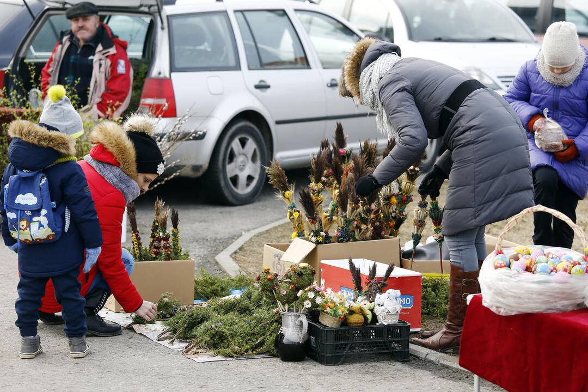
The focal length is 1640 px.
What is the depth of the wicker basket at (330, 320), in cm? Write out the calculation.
Opposite edges: (318, 316), (341, 324)
Physical size ≈ 12.8 cm
Size in the image = √((341 - 318)² + (324 - 316)²) = 24 px
Depth = focal length × physical size / size in the image = 1640 × 12.8 / 24 = 874.7 cm
